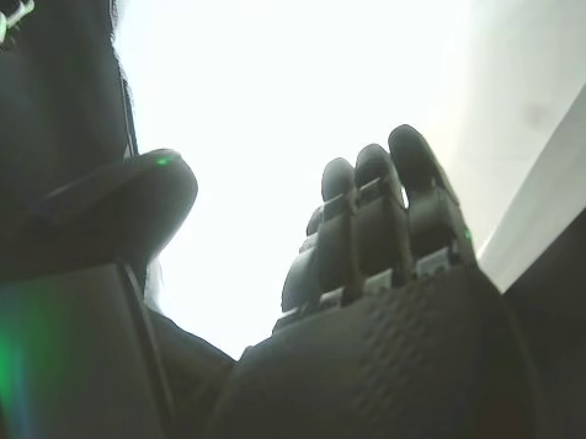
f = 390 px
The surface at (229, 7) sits 43 cm from the camera.
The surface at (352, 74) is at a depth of 38 cm.
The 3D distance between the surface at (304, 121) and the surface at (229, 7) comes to 15 cm.
